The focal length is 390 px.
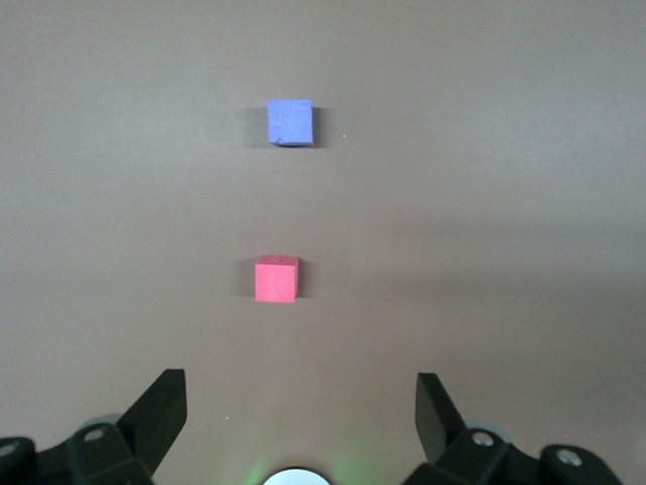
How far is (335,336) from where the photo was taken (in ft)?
2.207

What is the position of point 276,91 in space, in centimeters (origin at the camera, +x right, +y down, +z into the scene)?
(-7.7, -23.8, 59.8)

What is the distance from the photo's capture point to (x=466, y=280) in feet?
2.143

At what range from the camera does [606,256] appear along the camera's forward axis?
64.4 centimetres

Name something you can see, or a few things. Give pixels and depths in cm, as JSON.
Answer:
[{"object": "pinkish-red cube", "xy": [277, 279], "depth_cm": 59.5}, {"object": "purple cube", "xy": [291, 122], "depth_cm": 54.9}]

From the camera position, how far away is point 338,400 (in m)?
0.696

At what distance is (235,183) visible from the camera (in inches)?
24.57

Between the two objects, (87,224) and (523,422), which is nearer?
(87,224)

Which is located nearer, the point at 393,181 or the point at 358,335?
the point at 393,181

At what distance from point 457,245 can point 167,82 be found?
52.5cm

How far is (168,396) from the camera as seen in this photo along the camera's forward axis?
0.134 meters

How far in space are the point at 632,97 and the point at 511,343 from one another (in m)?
0.430

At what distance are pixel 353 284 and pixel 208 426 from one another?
14.77 inches

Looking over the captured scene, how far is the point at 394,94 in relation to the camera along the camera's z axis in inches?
23.53

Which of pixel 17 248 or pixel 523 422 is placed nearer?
pixel 17 248

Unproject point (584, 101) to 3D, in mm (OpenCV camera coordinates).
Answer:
(400, -224, 599)

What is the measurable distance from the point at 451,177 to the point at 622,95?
11.19 inches

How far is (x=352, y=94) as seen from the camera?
0.598 metres
